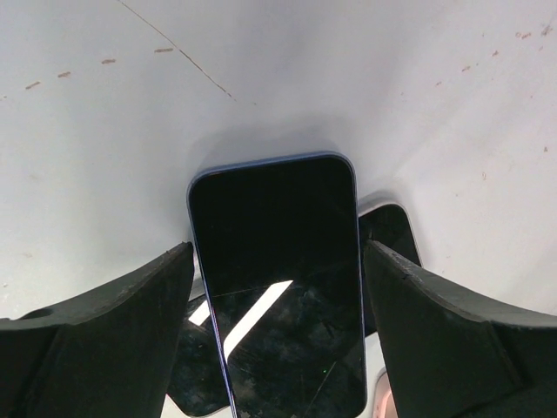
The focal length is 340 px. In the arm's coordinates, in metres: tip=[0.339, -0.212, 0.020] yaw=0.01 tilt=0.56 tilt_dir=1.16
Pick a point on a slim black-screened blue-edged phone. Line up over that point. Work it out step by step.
Slim black-screened blue-edged phone: at (278, 306)
Going straight down, the gripper lands at: (277, 252)
Offset right in the image: about 0.000 m
Offset up in the image: about -0.027 m
Image right, in the arm's axes = (cos(yaw), sin(yaw)) = (cos(0.01), sin(0.01)) = (1.000, 0.010)
Image up, in the arm's axes = (-sin(yaw), cos(yaw)) = (-0.010, 1.000)
Move = offset right * image right + offset up * image up = 0.000 * (1.000, 0.010) + (-0.027) * (-0.010, 1.000) = (0.000, -0.027) m
Goal = tip + move = (0.339, -0.212) + (0.000, -0.027) = (0.339, -0.239) m
Distance to move = sqrt(0.000^2 + (-0.027)^2) = 0.027 m
Already lined up (within 0.02 m)? 0.027 >= 0.02, so no
